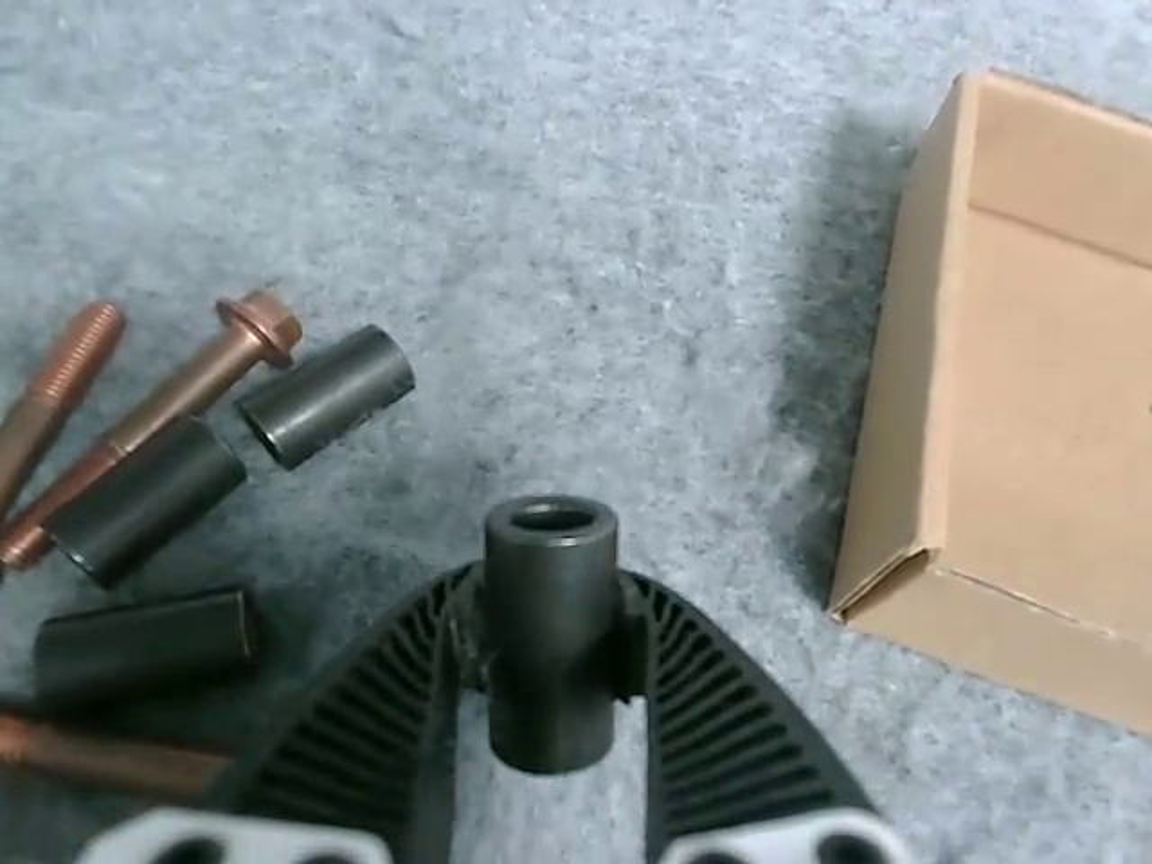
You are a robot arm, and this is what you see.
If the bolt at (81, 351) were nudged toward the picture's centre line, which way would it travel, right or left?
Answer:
right
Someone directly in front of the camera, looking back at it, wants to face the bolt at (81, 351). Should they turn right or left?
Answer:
right
